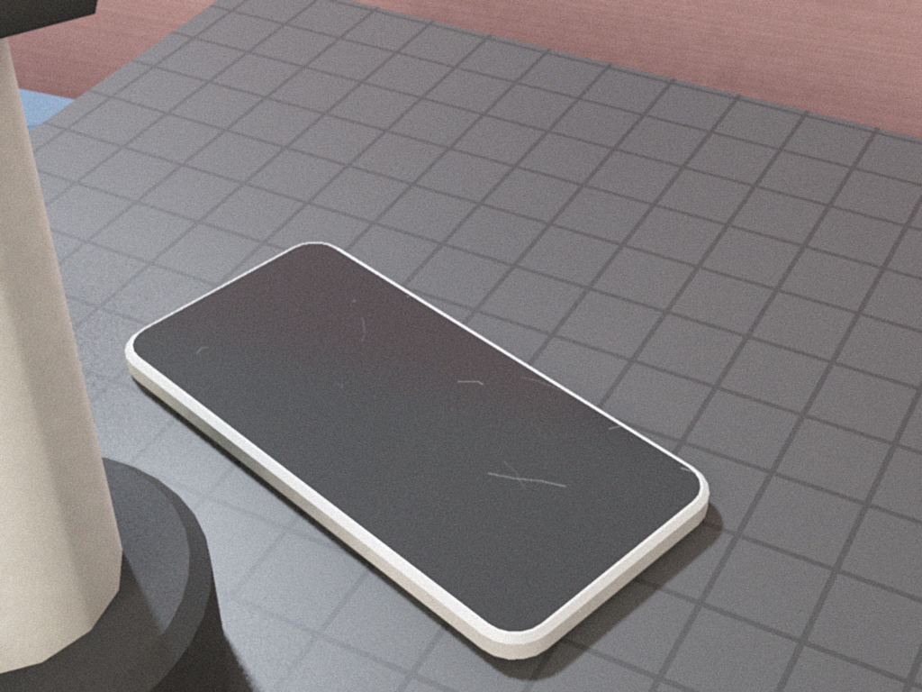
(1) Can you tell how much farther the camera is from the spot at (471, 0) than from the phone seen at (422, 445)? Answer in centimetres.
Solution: 36.2cm farther.
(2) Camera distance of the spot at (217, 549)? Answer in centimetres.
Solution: I'd estimate 36.1cm.
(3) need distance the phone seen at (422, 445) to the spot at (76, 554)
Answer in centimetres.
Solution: It's about 11.0cm.
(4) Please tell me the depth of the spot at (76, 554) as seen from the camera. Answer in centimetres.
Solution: I'd estimate 28.6cm.
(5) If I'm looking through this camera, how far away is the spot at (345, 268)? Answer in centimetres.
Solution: Approximately 43.3cm.
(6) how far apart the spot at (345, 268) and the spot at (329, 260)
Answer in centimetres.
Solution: The distance is about 0.6cm.
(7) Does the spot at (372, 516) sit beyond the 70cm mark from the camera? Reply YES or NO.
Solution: NO.
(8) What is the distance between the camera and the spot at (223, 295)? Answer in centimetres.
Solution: The camera is 42.4cm from the spot at (223, 295).
